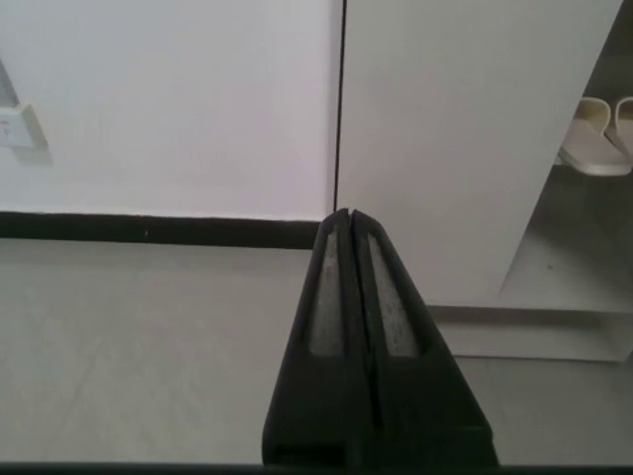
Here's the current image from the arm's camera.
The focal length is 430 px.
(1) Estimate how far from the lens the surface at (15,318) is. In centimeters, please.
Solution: Approximately 77.1 centimeters.
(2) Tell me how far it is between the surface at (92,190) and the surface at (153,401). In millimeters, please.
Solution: It's about 441 millimeters.
